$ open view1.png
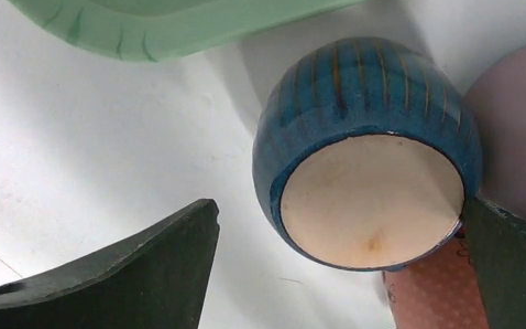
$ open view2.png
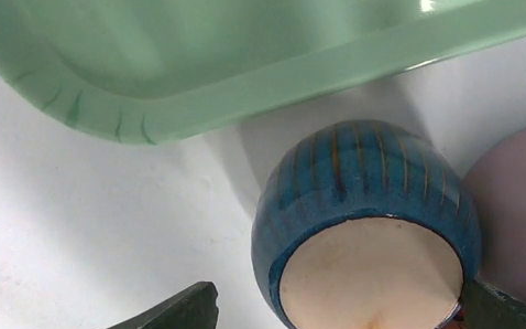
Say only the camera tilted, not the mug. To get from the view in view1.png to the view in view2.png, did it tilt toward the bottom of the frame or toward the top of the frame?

toward the top of the frame

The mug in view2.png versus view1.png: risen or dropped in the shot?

dropped

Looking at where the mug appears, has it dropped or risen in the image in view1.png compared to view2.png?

risen

